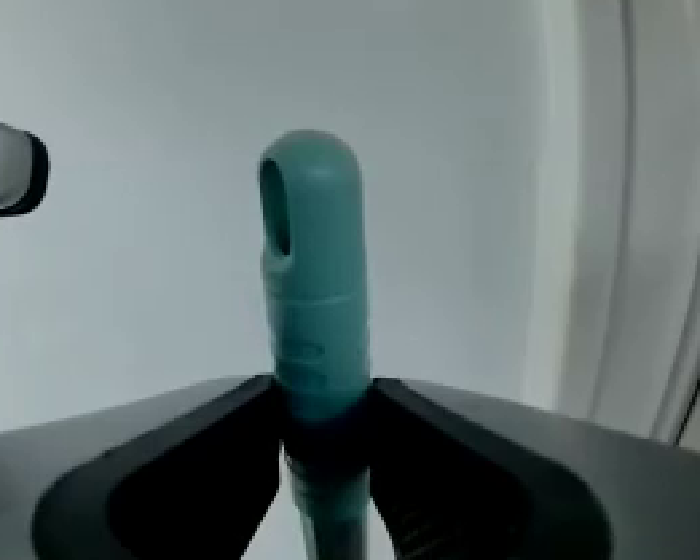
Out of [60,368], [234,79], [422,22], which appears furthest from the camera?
[60,368]

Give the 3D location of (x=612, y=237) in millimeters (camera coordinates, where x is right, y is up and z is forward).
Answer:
(125, 15, 177)

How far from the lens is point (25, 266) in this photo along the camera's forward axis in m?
0.33

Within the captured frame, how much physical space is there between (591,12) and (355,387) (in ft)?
0.55

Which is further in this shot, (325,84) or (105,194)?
(105,194)

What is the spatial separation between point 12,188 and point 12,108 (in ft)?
0.93

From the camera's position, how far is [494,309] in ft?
0.78

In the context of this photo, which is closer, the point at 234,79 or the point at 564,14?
the point at 564,14

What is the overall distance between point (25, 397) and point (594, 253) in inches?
23.63

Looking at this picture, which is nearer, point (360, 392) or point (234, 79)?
point (360, 392)

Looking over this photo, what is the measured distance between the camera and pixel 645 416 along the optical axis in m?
0.24

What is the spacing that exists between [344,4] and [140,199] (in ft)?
0.64

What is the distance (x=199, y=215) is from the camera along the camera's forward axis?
260 millimetres

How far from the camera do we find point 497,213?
211mm

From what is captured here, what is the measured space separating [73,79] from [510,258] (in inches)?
12.71

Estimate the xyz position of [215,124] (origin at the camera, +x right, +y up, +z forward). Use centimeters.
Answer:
(-8.3, 9.2, 22.7)

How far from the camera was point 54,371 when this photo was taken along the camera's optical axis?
0.38m

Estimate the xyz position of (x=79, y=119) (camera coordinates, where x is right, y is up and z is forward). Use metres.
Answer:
(-0.204, 0.110, 0.250)

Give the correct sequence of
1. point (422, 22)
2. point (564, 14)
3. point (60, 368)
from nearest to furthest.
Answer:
point (564, 14)
point (422, 22)
point (60, 368)

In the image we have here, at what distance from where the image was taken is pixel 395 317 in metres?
0.26

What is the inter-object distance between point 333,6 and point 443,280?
0.17 m

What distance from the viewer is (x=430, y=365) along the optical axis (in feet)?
0.88

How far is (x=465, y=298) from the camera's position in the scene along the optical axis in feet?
0.79
